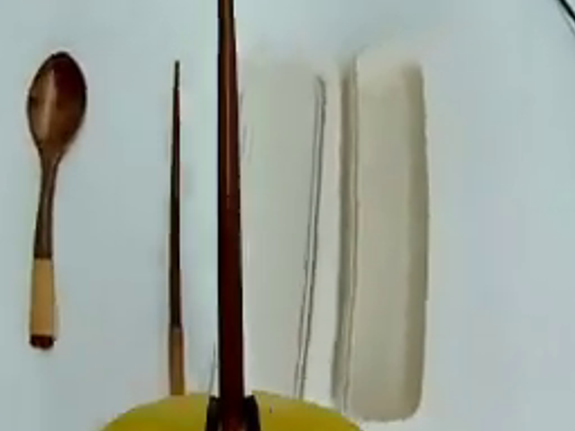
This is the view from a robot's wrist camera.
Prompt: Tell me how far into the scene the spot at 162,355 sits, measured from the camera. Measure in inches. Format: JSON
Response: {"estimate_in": 10}

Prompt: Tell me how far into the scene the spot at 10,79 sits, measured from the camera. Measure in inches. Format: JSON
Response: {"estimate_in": 11}

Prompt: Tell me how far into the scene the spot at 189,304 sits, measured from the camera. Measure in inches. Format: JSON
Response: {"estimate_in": 11}

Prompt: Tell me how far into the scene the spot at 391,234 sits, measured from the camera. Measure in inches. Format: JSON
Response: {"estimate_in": 12}

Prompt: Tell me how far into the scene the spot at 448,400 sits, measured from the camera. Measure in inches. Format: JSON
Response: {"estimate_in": 12}

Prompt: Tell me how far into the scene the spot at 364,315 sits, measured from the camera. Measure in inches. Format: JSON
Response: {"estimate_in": 11}

